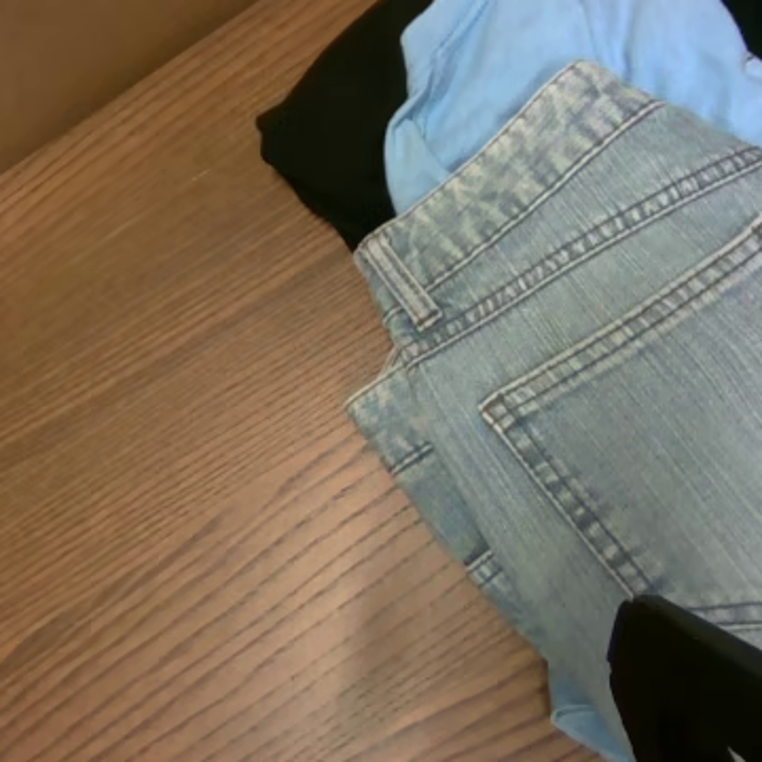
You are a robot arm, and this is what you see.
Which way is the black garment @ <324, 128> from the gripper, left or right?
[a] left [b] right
b
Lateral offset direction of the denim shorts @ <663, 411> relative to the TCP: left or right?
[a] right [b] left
a
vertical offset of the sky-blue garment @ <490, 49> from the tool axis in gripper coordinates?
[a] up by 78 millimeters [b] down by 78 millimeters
a
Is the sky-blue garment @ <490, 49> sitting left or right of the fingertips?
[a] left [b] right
b
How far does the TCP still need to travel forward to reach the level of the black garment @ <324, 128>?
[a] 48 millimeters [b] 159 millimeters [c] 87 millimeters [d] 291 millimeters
d
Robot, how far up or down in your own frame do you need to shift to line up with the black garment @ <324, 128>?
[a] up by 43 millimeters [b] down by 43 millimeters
a
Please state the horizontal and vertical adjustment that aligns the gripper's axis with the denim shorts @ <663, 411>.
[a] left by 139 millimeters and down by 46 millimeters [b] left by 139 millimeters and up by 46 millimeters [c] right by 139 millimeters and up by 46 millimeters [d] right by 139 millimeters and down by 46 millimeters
d
